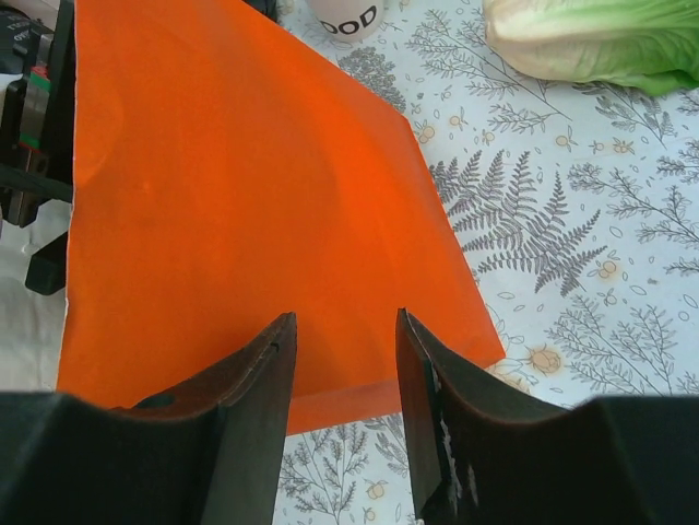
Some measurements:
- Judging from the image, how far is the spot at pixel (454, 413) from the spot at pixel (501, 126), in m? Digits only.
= 0.339
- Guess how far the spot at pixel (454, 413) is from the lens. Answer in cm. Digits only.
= 7.1
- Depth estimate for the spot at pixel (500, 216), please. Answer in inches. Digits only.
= 13.6
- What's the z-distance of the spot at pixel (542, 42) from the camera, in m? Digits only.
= 0.294
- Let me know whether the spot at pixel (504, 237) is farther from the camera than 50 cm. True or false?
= False
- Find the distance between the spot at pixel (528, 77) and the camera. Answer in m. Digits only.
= 0.358
